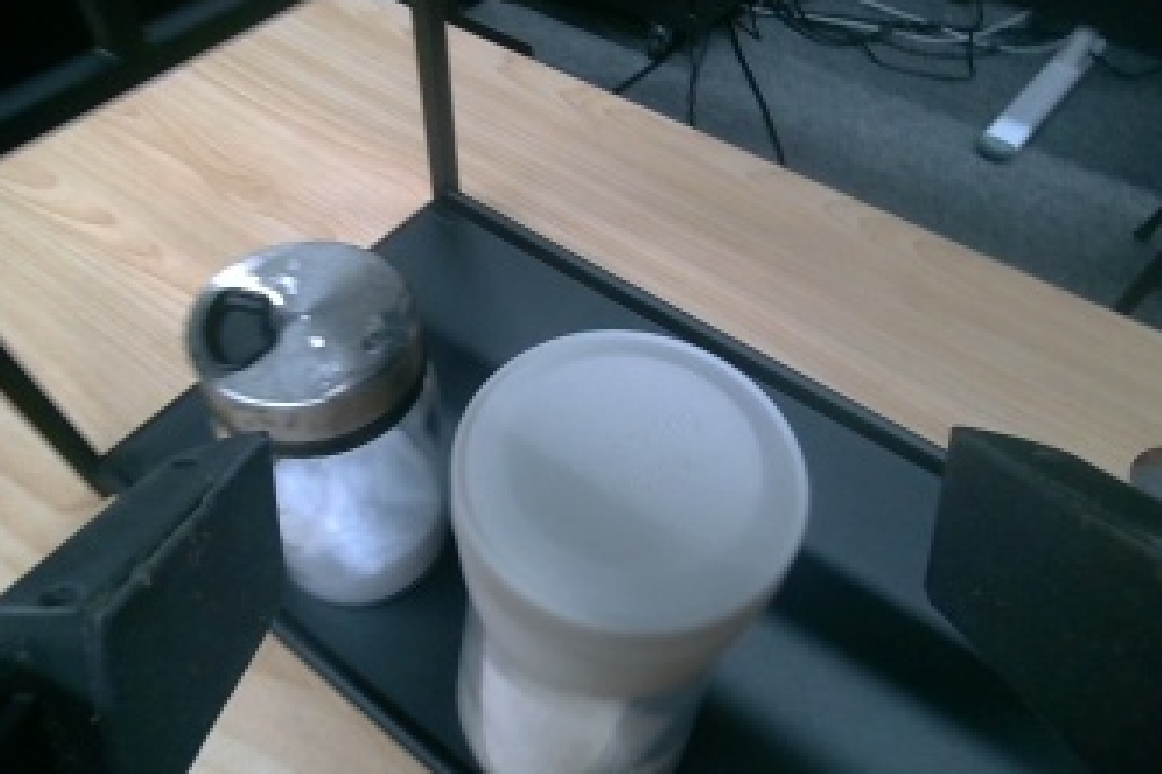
the metal lid breadth:
0.050 metres.
the metal lid depth (from camera):
0.173 metres.
the white-lidded container located at (631,474) camera distance:
0.116 metres.
